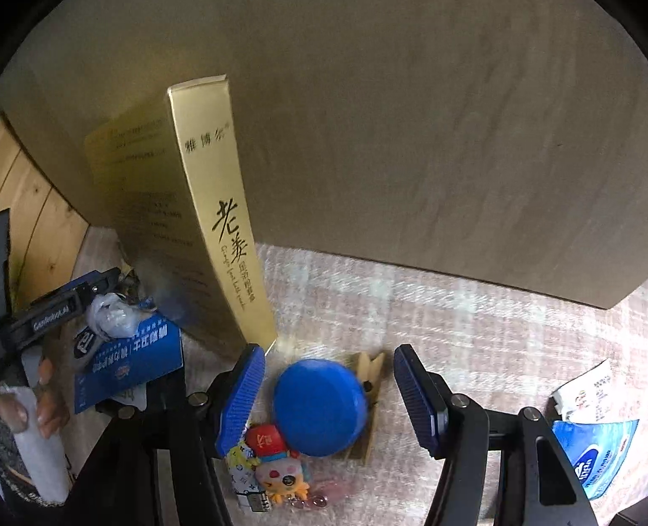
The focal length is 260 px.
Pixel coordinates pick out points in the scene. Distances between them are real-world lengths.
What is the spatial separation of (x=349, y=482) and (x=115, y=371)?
0.575ft

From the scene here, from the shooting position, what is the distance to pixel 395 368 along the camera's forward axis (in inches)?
4.25

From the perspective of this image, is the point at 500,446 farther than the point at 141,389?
No

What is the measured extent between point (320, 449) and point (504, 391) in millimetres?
101

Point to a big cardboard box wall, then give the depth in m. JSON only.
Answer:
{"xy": [411, 137], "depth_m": 0.080}

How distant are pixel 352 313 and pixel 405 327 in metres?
0.03

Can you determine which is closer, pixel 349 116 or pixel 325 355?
pixel 349 116

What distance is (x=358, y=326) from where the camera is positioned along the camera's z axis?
0.13 m

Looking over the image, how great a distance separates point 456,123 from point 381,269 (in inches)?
3.51

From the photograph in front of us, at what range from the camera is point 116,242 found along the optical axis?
220 mm

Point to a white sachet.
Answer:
[583,393]

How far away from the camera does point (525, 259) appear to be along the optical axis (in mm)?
106

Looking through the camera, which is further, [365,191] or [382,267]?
[382,267]

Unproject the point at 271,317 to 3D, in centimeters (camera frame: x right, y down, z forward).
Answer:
(-2.7, 2.8, 13.1)

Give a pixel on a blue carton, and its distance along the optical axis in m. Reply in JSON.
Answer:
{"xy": [128, 359], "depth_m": 0.139}

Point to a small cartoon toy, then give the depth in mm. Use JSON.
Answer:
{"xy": [280, 473], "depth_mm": 99}

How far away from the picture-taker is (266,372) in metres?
0.14

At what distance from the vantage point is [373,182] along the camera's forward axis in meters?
0.10

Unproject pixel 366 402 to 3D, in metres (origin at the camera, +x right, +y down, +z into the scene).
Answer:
(0.019, 0.063, 0.104)

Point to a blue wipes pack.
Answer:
(596,452)

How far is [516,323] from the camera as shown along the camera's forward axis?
0.364 feet

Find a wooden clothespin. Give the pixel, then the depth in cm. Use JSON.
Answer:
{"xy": [369, 393], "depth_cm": 11.5}

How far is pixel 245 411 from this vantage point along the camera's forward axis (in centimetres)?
8.3
